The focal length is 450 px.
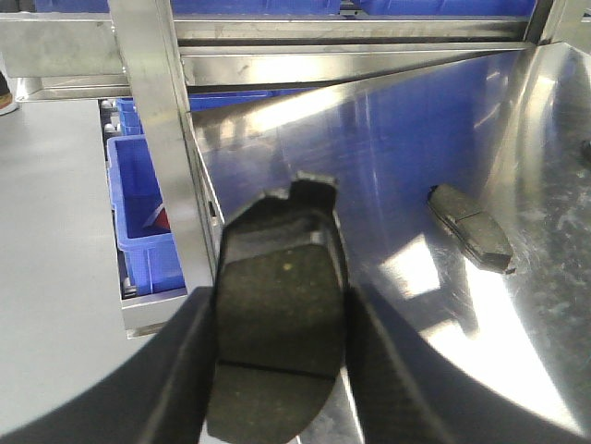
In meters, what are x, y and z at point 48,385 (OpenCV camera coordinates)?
(-0.584, 0.452, 1.131)

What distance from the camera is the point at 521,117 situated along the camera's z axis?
576 millimetres

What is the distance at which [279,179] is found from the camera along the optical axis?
0.495 meters

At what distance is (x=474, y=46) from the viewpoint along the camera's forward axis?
0.715m

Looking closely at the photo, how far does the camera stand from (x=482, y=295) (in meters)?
0.377

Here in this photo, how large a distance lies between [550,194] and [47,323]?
1.266m

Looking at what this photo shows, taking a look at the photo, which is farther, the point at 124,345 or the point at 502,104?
the point at 124,345

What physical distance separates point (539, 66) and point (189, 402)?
0.756 metres

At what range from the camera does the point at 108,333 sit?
1243 mm

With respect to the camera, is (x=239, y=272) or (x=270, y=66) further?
(x=270, y=66)

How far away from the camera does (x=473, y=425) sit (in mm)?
65

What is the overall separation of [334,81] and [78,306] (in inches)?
40.91

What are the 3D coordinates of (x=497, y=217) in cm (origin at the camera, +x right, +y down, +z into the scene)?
(20.5, 1.6, 44.4)

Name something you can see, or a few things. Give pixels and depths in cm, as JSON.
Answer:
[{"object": "shiny steel table", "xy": [369, 139], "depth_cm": 54.8}]

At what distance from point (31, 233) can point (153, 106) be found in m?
1.197

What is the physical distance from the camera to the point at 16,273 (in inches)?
55.11

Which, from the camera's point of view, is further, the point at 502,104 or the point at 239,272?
the point at 502,104

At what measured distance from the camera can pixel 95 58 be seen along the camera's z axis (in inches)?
21.79
